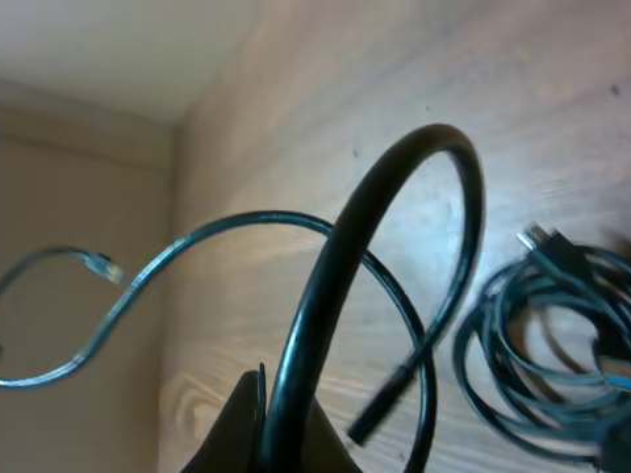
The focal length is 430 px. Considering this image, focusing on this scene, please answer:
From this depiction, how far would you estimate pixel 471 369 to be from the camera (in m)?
0.314

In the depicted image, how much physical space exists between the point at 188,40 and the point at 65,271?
1.690 feet

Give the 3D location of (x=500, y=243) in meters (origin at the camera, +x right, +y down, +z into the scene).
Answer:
(0.127, 0.005, 0.308)

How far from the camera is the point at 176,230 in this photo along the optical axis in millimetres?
891

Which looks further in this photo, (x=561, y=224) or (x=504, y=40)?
(x=504, y=40)

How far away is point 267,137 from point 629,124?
1.419 feet

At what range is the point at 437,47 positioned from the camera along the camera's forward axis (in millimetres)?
372

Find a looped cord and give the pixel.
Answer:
(437, 137)

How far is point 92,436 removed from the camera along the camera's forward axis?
0.795 m

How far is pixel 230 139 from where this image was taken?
0.709 meters

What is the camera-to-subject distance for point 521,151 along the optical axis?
30.4 cm

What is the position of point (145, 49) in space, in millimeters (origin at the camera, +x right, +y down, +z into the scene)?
(-299, -329, 718)

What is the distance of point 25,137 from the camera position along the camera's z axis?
2.697 ft

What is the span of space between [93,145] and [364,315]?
77.0cm

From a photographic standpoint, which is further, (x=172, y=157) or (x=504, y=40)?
(x=172, y=157)

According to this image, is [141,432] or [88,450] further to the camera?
[141,432]

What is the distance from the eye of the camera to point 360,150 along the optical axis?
43.8 centimetres

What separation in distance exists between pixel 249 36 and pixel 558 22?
1.704 feet
